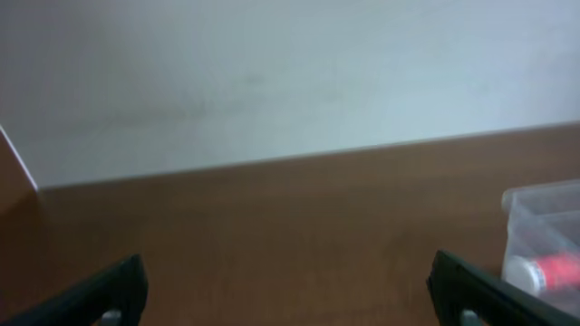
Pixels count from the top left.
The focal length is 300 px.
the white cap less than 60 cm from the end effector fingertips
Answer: yes
